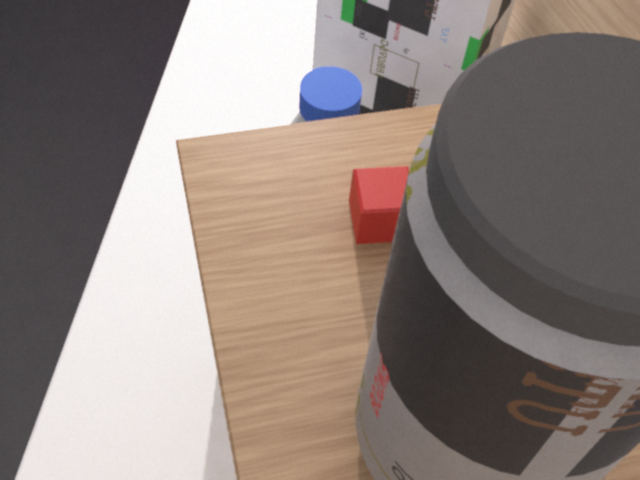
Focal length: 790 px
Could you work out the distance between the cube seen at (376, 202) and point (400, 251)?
They're about 122 mm apart.
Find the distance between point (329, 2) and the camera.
Around 429 mm.
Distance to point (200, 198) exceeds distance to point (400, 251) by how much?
Just about 145 mm.
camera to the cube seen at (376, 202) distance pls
It's 299 mm away.
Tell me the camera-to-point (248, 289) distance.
299 mm or so.
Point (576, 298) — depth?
137 mm from the camera.
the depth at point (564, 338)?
It's about 149 mm away.
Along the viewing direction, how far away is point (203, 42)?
Looks like 613 mm.
